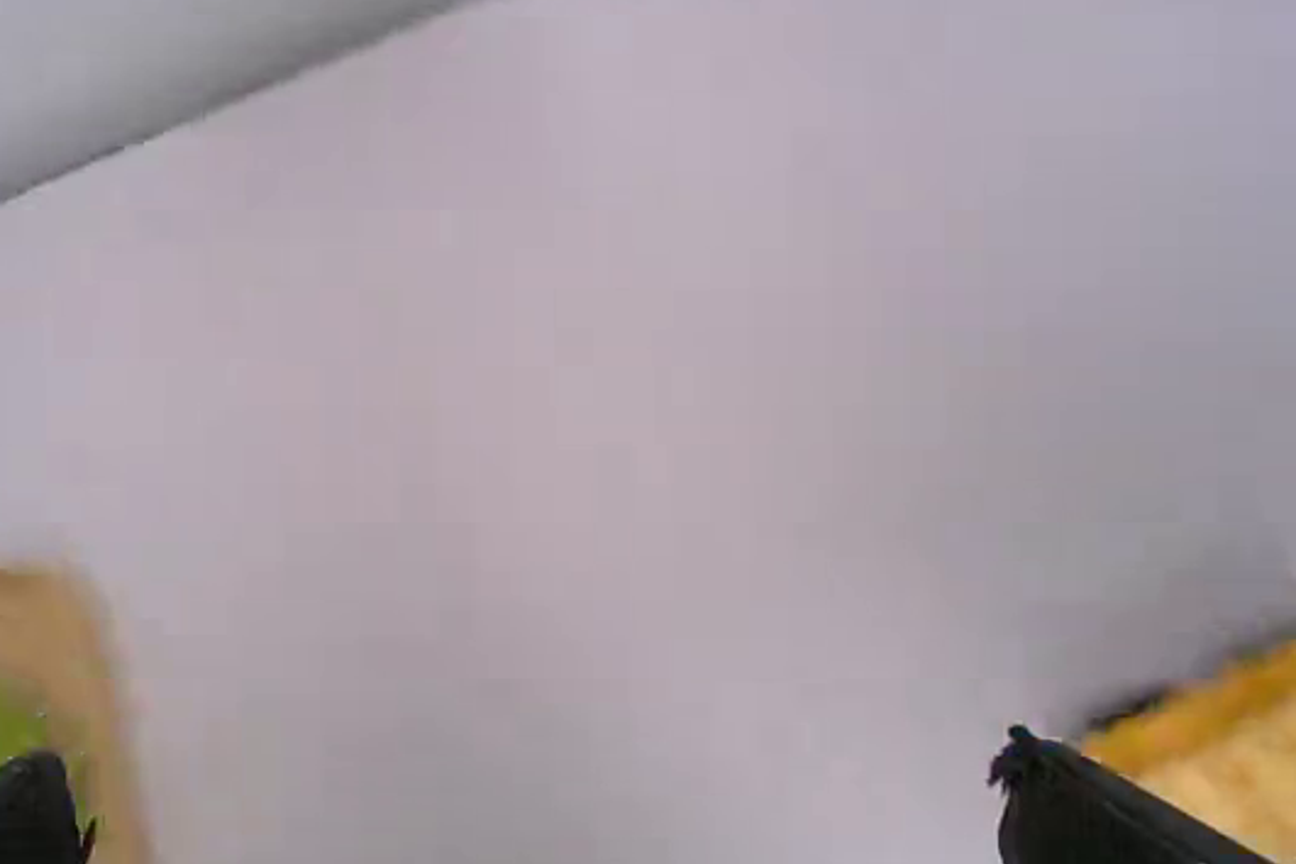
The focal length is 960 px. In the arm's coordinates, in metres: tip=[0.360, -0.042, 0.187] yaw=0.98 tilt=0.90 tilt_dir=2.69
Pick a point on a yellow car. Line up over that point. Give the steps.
Yellow car: pixel (1224, 767)
Spot straight below the gripper: (662, 859)
Error right in the picture ≈ 0.149 m
Error up in the picture ≈ 0.020 m
Picture right, in the arm's axes = (cos(yaw), sin(yaw)) = (cos(0.98), sin(0.98)) = (0.557, 0.830)
Picture up, in the arm's axes = (-sin(yaw), cos(yaw)) = (-0.830, 0.557)
Move = error right × picture right + error up × picture up = 0.149 × (0.557, 0.830) + 0.020 × (-0.830, 0.557) = (0.066, 0.135) m
Target = tip + move = (0.360, -0.042) + (0.066, 0.135) = (0.426, 0.093) m
Distance to move = √(0.066² + 0.135²) = 0.150 m
Lined up to begin with (within 0.02 m)? 0.150 ≥ 0.02, so no
